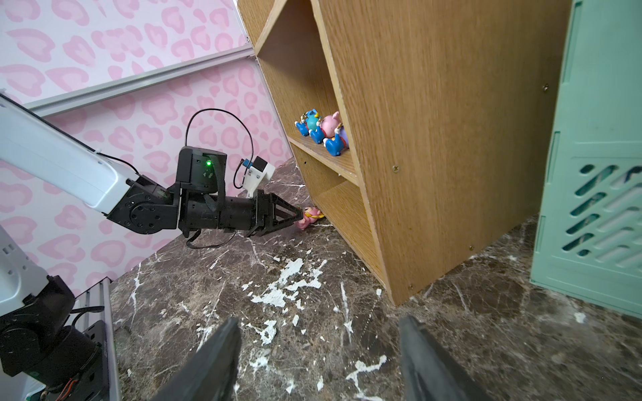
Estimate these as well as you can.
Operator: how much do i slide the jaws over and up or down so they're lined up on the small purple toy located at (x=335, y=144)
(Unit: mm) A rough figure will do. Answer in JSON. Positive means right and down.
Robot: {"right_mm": 17, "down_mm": -28}
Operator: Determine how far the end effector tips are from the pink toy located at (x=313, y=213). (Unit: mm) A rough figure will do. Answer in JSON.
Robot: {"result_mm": 394}
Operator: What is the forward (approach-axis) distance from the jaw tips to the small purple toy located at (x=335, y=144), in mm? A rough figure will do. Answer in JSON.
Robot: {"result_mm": 193}
